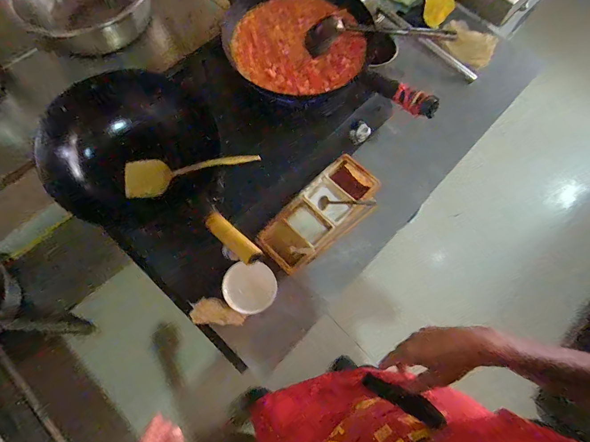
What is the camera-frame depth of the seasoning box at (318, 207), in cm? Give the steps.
Opposite edges: (272, 260), (368, 171)
Real size across the view ~ 30.6 cm
Size in pixels = sqrt((368 - 272)**2 + (260 - 171)**2) = 131 px
Focal length ~ 340 px
Depth = focal length * real size / size in pixels = 340 * 30.6 / 131 = 79.4 cm
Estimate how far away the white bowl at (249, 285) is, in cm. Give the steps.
Opposite edges: (221, 288), (278, 288)
Real size across the view ~ 12.6 cm
Size in pixels = 278 - 221 = 57 px
Depth = focal length * real size / size in pixels = 340 * 12.6 / 57 = 75.2 cm
